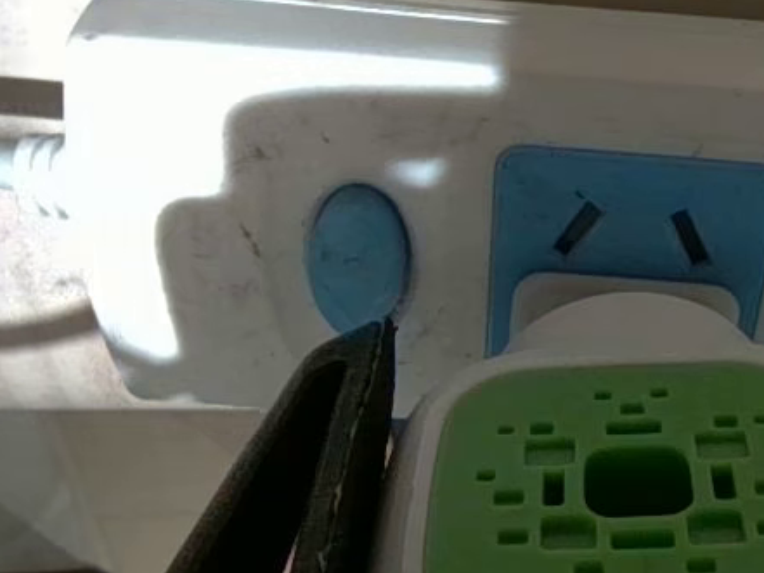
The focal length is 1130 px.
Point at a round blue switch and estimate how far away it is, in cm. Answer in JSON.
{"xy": [356, 234], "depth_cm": 14.1}
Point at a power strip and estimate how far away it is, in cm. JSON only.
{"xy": [364, 153], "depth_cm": 13.6}
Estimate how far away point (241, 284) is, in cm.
14.7
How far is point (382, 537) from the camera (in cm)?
9.2
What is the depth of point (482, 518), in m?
0.088
